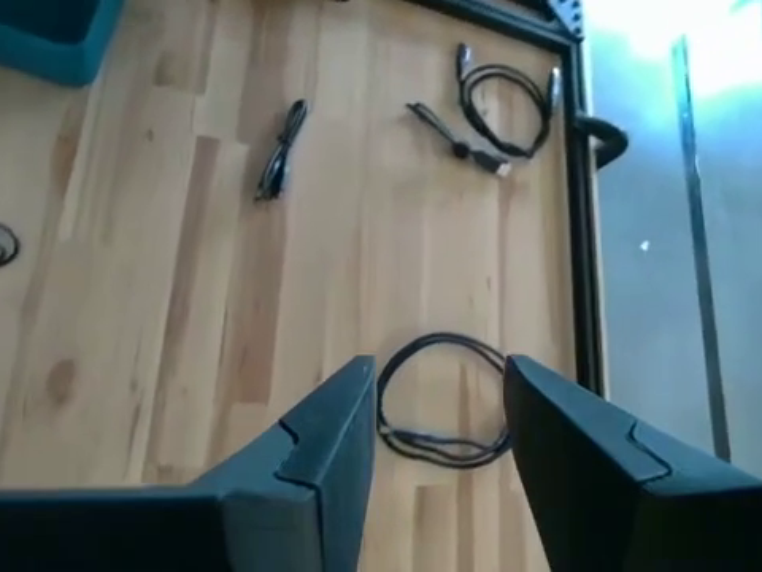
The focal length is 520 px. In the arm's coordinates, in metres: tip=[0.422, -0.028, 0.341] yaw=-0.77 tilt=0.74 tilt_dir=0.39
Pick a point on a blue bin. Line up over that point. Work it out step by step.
Blue bin: at (10, 38)
Going straight down, the gripper lands at: (266, 428)
Error right in the picture ~ -0.215 m
Error up in the picture ~ 0.272 m
Picture right, in the arm's axes = (cos(yaw), sin(yaw)) = (cos(-0.77), sin(-0.77)) = (0.718, -0.696)
Picture up, in the arm's axes = (-sin(yaw), cos(yaw)) = (0.696, 0.718)
Move = error right * picture right + error up * picture up = -0.215 * (0.718, -0.696) + 0.272 * (0.696, 0.718) = (0.035, 0.345) m
Target = tip + move = (0.422, -0.028) + (0.035, 0.345) = (0.457, 0.317) m
Distance to move = sqrt(0.035**2 + 0.345**2) = 0.347 m
Lined up before the move (within 0.02 m)? 0.347 >= 0.02, so no
